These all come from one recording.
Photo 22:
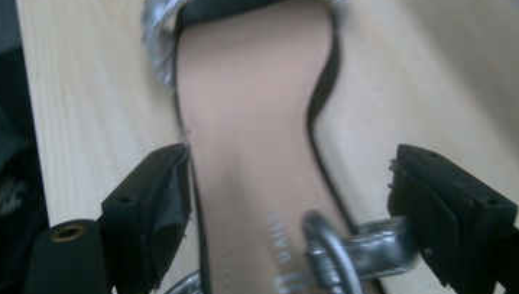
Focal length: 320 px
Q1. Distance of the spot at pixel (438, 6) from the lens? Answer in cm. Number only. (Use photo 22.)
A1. 17.2

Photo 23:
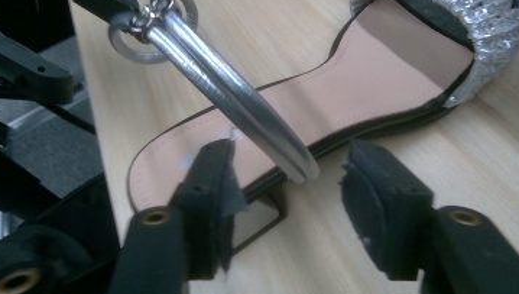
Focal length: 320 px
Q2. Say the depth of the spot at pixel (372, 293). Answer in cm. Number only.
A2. 14.0

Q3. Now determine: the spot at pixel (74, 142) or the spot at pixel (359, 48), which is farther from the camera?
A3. spot at pixel (74, 142)

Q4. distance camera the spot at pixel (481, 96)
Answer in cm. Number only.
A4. 16.9

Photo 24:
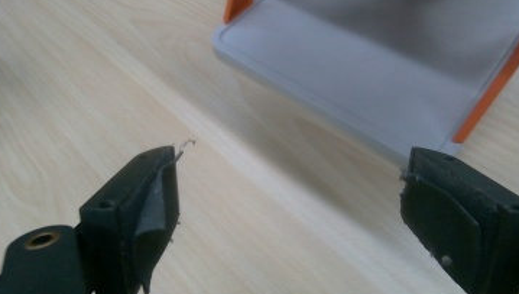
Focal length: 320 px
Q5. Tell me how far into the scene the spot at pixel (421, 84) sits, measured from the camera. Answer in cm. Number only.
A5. 25.0

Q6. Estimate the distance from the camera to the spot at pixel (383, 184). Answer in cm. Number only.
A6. 22.0

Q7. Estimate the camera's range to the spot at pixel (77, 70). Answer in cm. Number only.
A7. 32.8

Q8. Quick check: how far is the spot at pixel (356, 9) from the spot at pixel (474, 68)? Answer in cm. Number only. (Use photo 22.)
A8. 6.9

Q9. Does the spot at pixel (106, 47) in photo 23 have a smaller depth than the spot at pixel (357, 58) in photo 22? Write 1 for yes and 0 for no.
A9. 0

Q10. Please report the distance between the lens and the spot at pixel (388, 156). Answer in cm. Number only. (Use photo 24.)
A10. 23.0

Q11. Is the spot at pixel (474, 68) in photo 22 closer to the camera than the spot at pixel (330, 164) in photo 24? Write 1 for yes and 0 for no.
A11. 1

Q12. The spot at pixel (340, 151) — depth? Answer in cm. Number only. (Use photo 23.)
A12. 17.6

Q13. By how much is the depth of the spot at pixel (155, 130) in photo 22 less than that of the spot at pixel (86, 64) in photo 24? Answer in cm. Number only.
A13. 17.0

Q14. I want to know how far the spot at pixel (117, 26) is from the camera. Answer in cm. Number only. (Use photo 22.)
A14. 18.1

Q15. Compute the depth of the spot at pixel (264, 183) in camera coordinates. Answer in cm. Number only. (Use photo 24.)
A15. 23.5

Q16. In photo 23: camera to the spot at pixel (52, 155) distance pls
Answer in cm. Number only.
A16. 90.1

